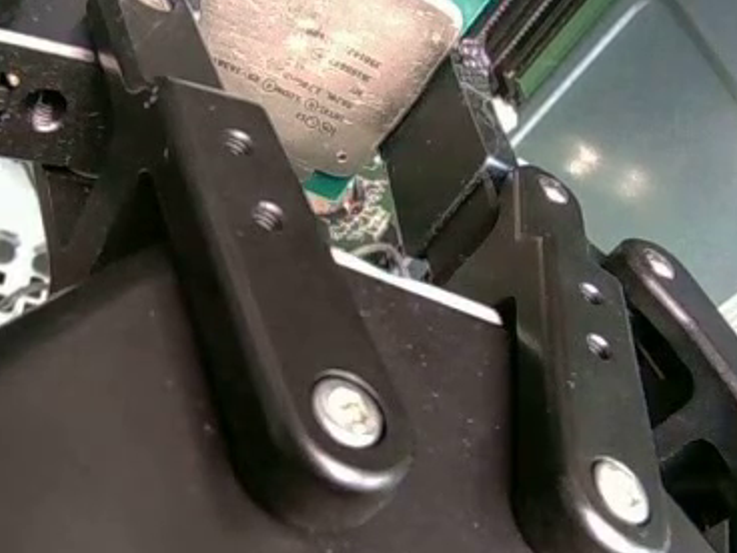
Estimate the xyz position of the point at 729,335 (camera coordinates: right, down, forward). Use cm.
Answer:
(5.5, 0.9, 12.6)

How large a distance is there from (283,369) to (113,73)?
0.057 metres

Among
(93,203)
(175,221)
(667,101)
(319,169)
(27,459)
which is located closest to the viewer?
(27,459)

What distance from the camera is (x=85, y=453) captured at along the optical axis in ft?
0.203

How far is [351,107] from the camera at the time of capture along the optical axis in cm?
15.8

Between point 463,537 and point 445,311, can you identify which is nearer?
point 463,537

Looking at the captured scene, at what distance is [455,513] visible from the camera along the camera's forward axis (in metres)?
0.078

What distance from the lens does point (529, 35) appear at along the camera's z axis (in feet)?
0.745

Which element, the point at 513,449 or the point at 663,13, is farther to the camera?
the point at 663,13

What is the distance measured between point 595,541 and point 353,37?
0.345 feet

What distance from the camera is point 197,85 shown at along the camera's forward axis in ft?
0.318

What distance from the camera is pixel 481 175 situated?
139mm

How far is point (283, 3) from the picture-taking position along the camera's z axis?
0.488 feet

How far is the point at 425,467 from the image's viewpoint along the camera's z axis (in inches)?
3.13

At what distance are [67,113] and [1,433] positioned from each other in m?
0.067

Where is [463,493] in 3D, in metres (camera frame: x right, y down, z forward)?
(0.010, 0.022, 0.080)

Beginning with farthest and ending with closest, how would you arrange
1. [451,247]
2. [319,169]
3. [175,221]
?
[319,169], [451,247], [175,221]

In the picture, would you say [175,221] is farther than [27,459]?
Yes

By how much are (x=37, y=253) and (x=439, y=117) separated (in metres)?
0.177

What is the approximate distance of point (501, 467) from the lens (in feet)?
0.282

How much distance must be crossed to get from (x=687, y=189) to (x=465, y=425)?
0.125 m

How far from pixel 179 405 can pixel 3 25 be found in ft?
0.212

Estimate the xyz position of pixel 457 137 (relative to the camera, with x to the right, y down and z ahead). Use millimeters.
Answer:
(16, -25, 148)
